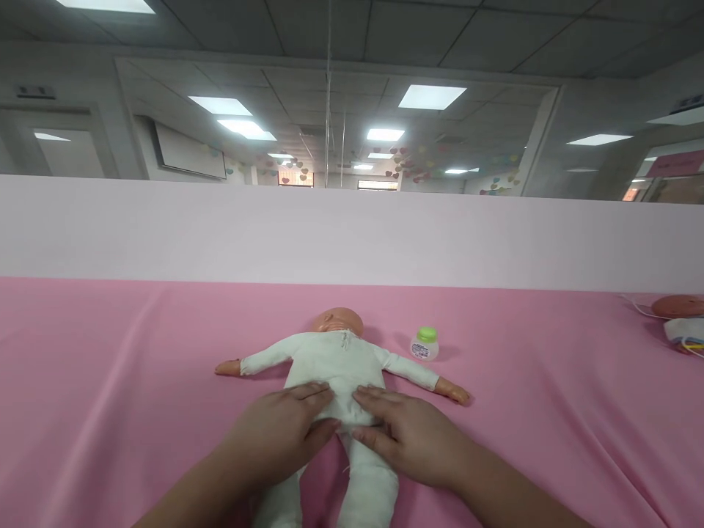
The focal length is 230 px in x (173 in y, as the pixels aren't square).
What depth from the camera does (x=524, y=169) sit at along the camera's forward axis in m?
2.49

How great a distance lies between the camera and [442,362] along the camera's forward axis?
1.702 ft

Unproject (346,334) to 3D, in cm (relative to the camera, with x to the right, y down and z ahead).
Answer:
(-1.1, 19.1, 47.3)

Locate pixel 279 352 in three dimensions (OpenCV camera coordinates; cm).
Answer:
(-13.8, 22.3, 44.0)

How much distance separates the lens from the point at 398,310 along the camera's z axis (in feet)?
2.41

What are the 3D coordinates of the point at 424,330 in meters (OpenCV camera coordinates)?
(0.154, 0.190, 0.502)

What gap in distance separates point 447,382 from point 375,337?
20.7 cm

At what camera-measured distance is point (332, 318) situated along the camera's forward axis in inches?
20.64

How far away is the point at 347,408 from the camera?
0.34 meters

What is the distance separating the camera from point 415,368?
1.485 feet

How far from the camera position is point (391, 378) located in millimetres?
460

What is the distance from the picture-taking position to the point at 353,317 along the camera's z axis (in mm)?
553

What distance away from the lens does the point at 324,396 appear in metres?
0.33
